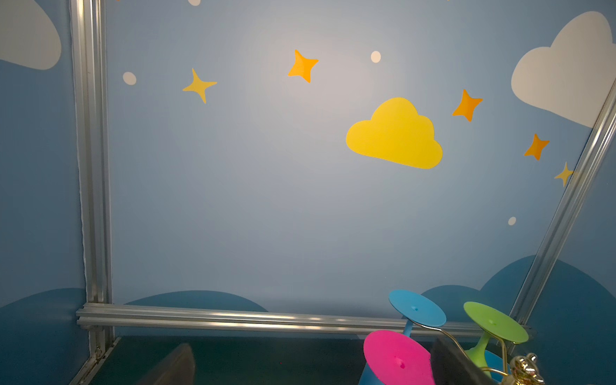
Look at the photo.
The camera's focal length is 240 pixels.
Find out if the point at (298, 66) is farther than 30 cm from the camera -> yep
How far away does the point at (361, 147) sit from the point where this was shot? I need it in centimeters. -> 54.5
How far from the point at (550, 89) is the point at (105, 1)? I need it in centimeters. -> 93.7
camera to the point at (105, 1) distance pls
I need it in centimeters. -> 41.6
